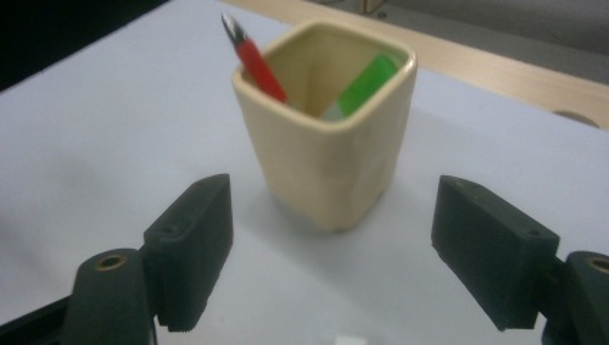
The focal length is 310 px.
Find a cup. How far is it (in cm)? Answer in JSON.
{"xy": [335, 151], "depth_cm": 15.1}
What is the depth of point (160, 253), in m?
0.06
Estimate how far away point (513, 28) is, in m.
1.52
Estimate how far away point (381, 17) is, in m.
1.66
